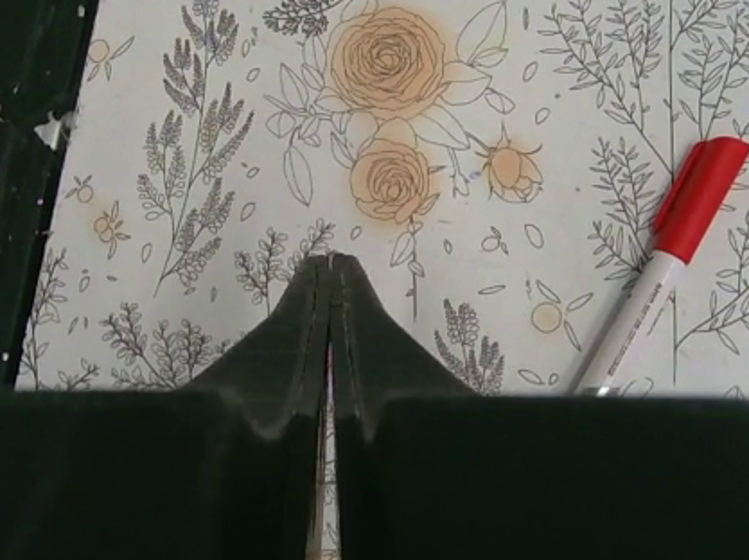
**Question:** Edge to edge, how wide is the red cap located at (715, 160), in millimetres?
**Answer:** 15 millimetres

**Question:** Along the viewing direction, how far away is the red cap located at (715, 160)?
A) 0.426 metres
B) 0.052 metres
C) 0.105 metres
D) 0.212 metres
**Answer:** D

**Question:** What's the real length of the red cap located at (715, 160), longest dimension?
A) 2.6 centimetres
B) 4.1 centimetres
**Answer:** B

